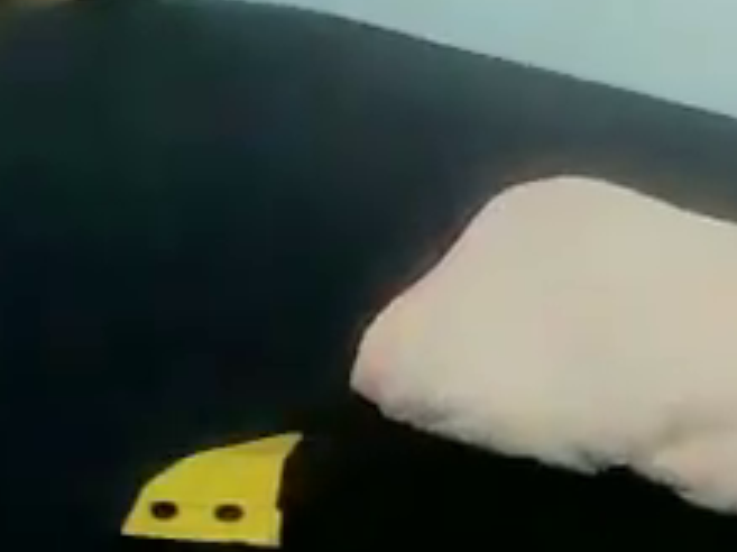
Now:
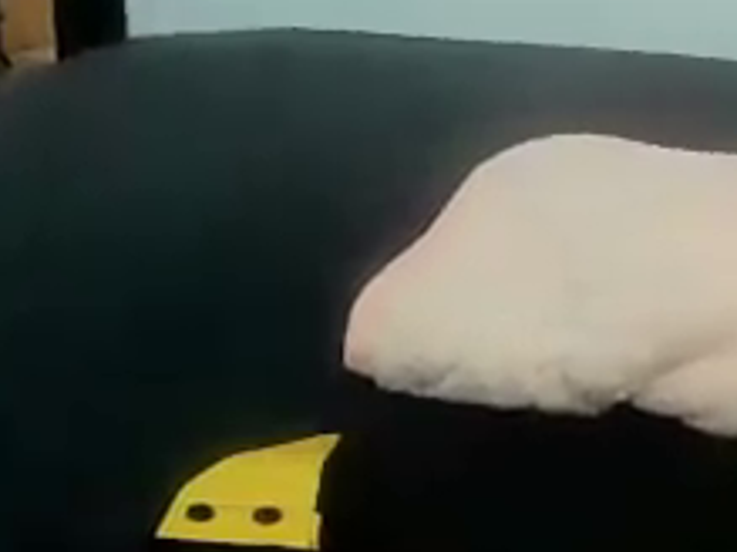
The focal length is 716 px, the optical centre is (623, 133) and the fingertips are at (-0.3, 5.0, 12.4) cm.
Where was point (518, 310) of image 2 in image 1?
[528, 358]
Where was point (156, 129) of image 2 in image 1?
[174, 98]
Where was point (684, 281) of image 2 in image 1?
[691, 353]
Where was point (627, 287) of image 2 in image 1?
[643, 356]
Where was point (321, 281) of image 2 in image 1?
[324, 291]
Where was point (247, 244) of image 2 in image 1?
[261, 242]
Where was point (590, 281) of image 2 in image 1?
[600, 339]
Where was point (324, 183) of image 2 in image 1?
[334, 186]
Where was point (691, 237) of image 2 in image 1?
[705, 312]
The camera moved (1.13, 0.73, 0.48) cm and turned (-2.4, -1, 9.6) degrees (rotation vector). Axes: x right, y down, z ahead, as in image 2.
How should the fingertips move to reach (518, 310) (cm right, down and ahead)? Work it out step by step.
Same point in image 1: (528, 358)
Lens distortion: small
Without the rotation = (528, 358) rotated by (2.4, 1, -9.6) degrees = (578, 337)
Parallax in x = 578 − 518 = 60 px
Pixels from centre = 578 − 623 = -45 px
Depth = (focal length × move right − pixels from centre × move ahead) ÷ parallax = (716 × 1.13 − (-45) × 0.48) ÷ 60 = (809.08 − (-21.6)) ÷ 60 = 830.68 ÷ 60 = 13.8 cm
Right of the camera = (x − centre x) × depth ÷ focal length = (518 − 623) × 13.8 ÷ 716 = -2.0 cm
Down from the camera = (y − centre y) × depth ÷ focal length = (310 − 133) × 13.8 ÷ 716 = 3.4 cm
From the fingertips = (right, down, depth) − fingertips = (-2.0, 3.4, 13.8) − (-0.3, 5.0, 12.4) = (-1.7, -1.6, 1.4) cm
Would closing now pinch that exact spot? maybe
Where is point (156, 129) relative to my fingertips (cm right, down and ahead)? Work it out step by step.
Same point in image 1: (174, 98)
Lens distortion: too large to triangulate
Depth by eye ≈ 23.5 cm
Right of the camera ≈ -18.1 cm
Down from the camera ≈ -0.2 cm
From the fingertips = (right, down, depth) − fingertips = (-18.1, -0.2, 23.5) − (-0.3, 5.0, 12.4) = (-17.8, -5.2, 11.1) cm
Would closing now pinch that exact spot? no
